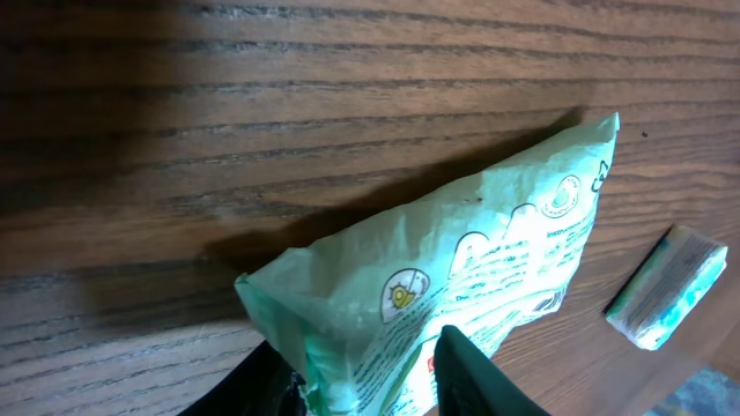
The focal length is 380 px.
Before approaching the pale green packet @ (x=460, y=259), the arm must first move 2 cm right and 2 cm up.
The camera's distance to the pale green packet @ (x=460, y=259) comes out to 9 cm.
